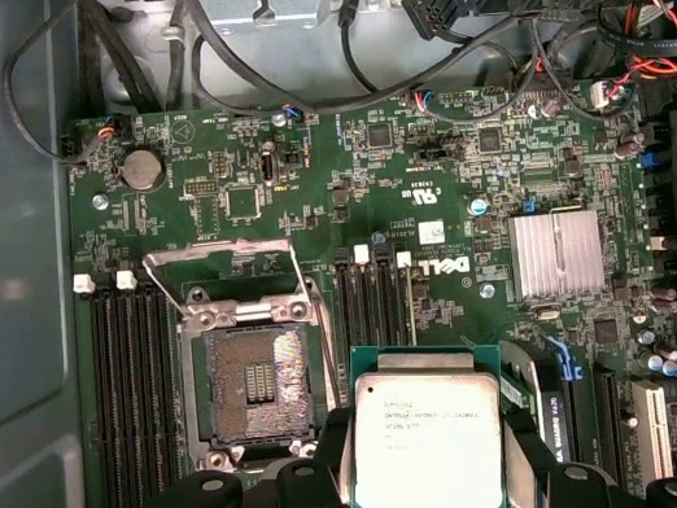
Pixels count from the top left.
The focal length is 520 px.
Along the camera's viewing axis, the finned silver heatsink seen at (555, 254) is 26.3 cm out.
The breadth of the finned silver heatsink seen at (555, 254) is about 4.5 cm.
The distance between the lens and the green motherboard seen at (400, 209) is 26.9 cm.
